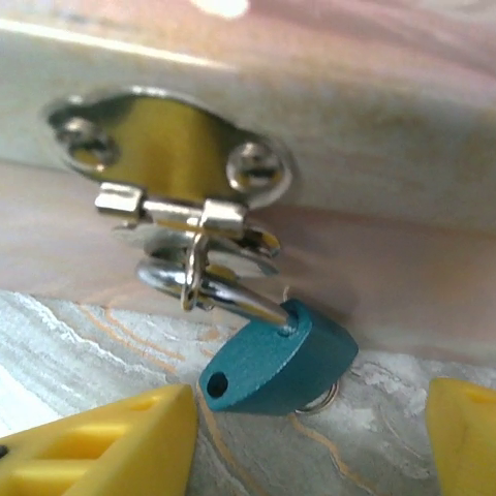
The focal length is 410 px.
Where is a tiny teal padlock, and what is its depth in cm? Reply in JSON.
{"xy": [271, 369], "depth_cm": 6.9}
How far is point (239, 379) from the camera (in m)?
0.071
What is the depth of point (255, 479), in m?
0.092
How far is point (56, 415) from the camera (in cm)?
9.3
